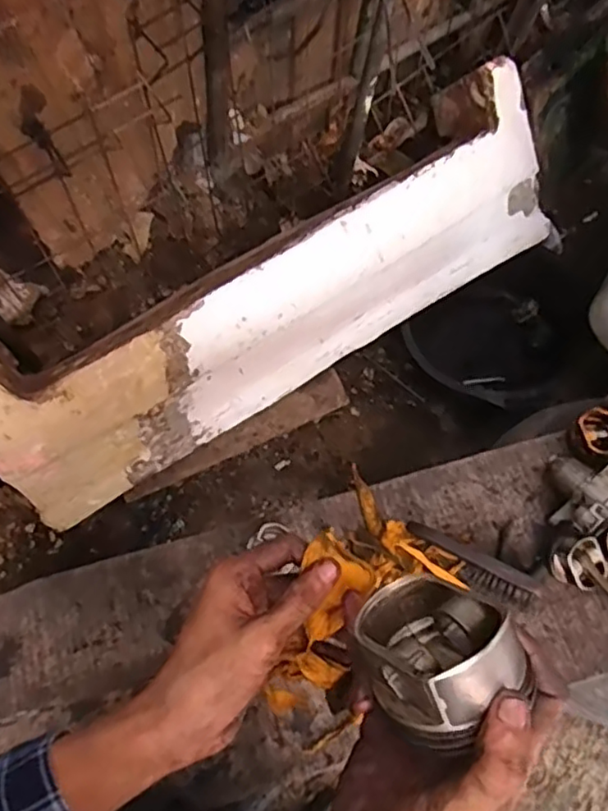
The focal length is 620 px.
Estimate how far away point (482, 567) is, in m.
0.854
